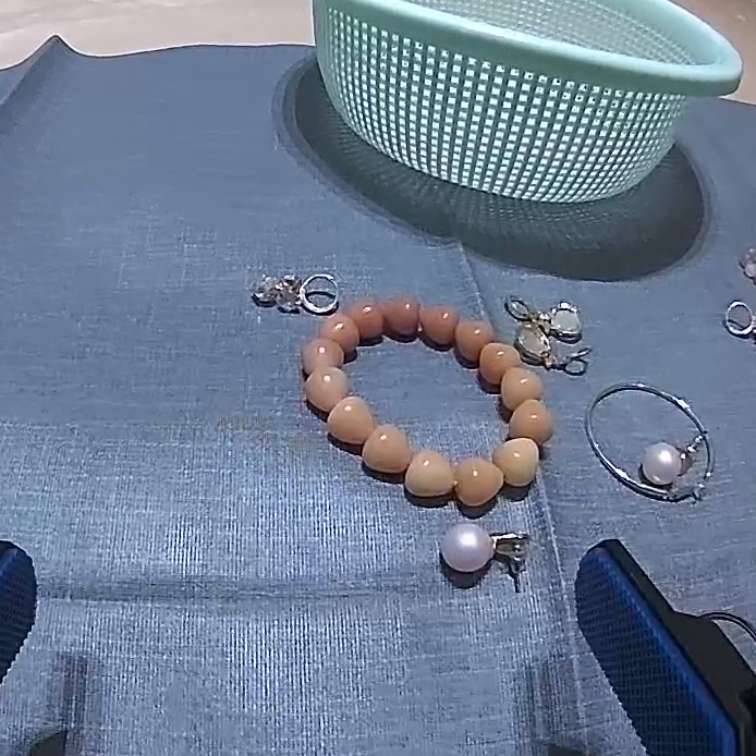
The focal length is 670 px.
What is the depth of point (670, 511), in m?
0.164
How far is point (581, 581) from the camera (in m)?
0.107
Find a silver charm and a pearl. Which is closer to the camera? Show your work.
Silver charm: at (318, 295), depth: about 21.5 cm
Pearl: at (464, 546), depth: about 14.9 cm
Comparison: 14.9 < 21.5
Closer to the camera: pearl
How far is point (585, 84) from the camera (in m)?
0.193
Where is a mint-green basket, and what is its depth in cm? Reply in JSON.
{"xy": [507, 69], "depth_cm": 19.8}
